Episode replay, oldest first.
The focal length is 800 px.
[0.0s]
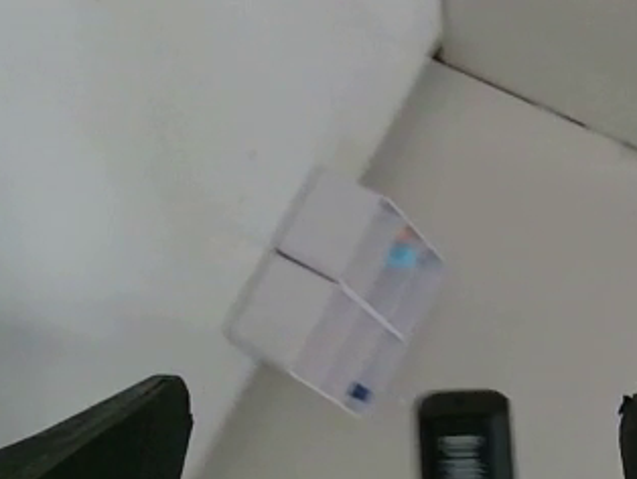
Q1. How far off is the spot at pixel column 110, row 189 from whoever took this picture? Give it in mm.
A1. 481

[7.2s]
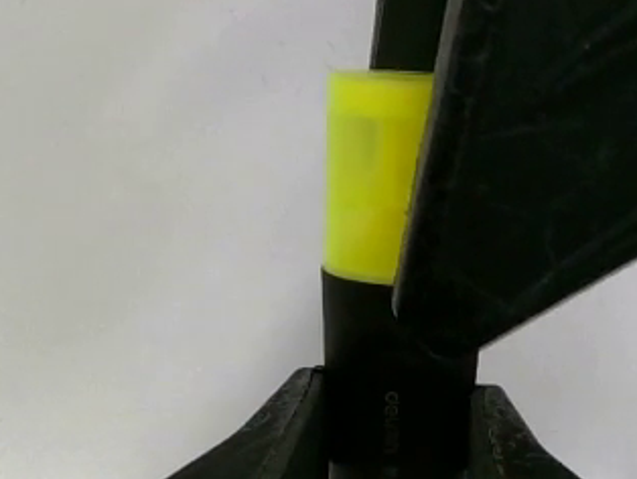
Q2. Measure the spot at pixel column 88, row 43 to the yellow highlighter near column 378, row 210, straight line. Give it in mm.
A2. 345

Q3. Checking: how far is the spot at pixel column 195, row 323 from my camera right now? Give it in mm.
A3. 400

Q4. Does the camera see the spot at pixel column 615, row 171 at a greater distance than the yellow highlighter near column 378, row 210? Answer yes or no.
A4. No.

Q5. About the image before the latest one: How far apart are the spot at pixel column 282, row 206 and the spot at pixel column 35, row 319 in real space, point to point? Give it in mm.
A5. 309

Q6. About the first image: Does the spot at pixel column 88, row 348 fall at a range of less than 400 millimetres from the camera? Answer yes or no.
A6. No.

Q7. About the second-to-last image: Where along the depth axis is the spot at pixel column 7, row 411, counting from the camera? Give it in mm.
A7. 486

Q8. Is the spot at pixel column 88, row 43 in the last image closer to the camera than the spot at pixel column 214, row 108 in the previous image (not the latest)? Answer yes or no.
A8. Yes.

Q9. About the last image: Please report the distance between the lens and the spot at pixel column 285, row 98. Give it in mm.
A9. 451

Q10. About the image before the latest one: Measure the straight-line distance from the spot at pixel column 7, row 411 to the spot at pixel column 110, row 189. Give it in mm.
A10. 143

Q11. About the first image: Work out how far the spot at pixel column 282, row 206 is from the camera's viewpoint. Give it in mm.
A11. 742

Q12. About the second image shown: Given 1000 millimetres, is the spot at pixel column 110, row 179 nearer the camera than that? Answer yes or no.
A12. Yes.

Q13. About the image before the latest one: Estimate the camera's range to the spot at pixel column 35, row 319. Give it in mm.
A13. 471

